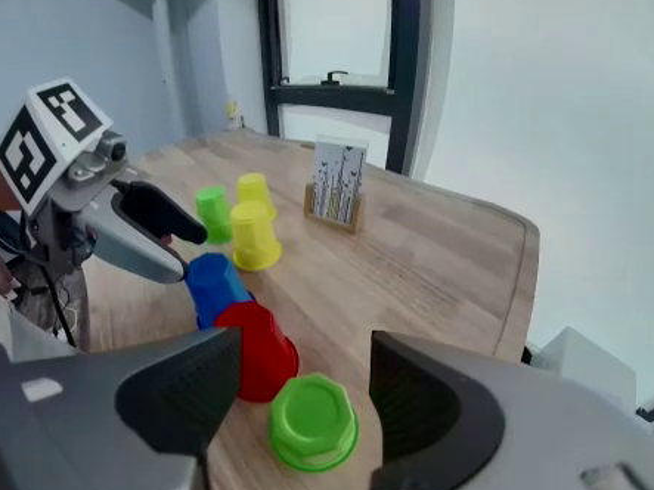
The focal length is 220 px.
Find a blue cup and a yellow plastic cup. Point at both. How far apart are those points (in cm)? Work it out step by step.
Blue cup: at (211, 279), depth ≈ 19.2 cm
Yellow plastic cup: at (259, 248), depth ≈ 29.5 cm
Offset across the image ≈ 2.8 cm
Depth offset = 29.5 − 19.2 = 10.3 cm
Straight-line distance = √(offset across the image² + depth offset²) = √(2.8² + 10.3²) = 10.7 cm
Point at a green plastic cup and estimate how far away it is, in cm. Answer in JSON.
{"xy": [211, 198], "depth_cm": 32.5}
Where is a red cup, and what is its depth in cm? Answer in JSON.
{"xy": [267, 356], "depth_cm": 15.3}
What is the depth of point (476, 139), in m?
0.640
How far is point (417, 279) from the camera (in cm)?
27.7
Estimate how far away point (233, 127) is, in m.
1.193
